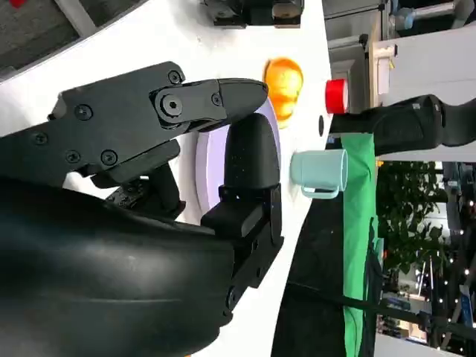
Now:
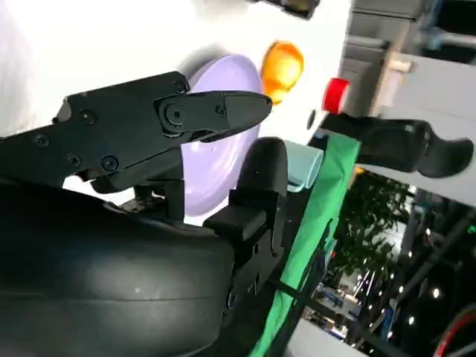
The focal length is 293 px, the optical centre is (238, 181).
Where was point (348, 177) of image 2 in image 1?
[374, 171]
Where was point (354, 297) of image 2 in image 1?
[419, 295]
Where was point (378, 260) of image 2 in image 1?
[431, 248]
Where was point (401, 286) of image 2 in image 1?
[466, 269]
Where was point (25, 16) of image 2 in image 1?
[54, 93]
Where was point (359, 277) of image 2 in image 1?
[417, 272]
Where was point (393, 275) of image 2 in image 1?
[453, 259]
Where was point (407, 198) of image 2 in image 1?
[438, 176]
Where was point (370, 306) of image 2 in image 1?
[441, 300]
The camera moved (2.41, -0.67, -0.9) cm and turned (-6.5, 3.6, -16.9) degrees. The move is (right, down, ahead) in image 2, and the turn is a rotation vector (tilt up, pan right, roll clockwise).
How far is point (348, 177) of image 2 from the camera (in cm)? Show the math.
Same point in image 1: (374, 171)
Lens distortion: small
Without the rotation = (374, 171) rotated by (6.5, -3.6, 16.9) degrees = (355, 175)
Disparity in x = 355 − 348 = 7 px, too small to triangulate
Estimated depth ≈ 120.6 cm
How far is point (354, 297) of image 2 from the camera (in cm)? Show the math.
Same point in image 1: (419, 295)
Lens distortion: small
Without the rotation = (419, 295) rotated by (6.5, -3.6, 16.9) degrees = (355, 297)
Disparity in x = 355 − 354 = 1 px, too small to triangulate
Estimated depth ≈ 430.4 cm
